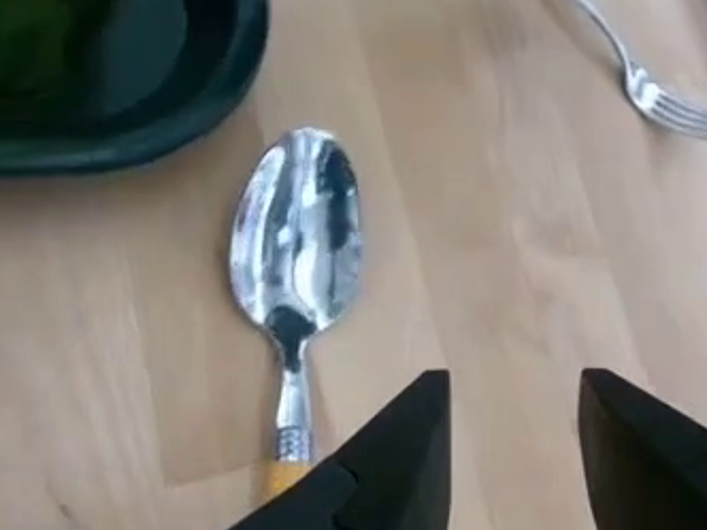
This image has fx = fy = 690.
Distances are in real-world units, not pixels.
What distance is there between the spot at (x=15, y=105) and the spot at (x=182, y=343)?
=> The distance of the spot at (x=15, y=105) from the spot at (x=182, y=343) is about 74 millimetres.
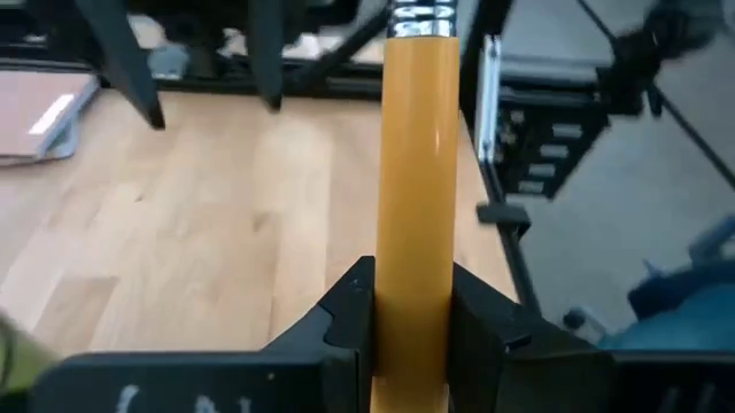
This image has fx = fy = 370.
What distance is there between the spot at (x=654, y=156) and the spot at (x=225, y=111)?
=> The distance of the spot at (x=654, y=156) from the spot at (x=225, y=111) is about 1777 millimetres.
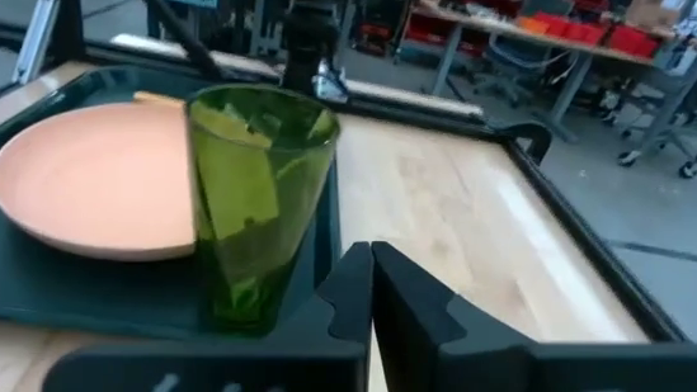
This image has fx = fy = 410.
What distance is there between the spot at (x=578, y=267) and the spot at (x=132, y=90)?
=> The distance of the spot at (x=578, y=267) from the spot at (x=132, y=90) is about 594 millimetres.
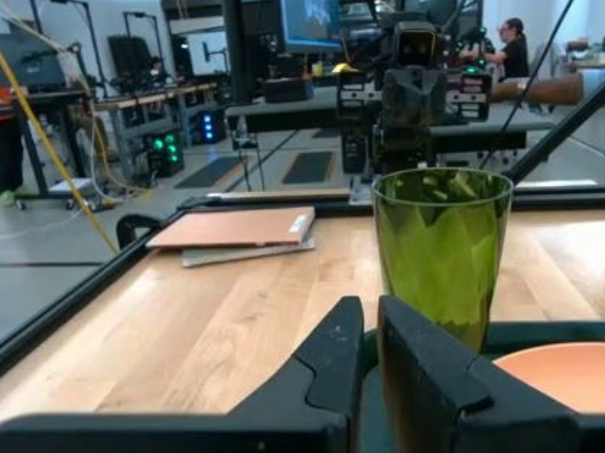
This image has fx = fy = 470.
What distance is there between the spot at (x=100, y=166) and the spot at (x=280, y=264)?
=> The distance of the spot at (x=100, y=166) from the spot at (x=280, y=264) is about 4535 millimetres.
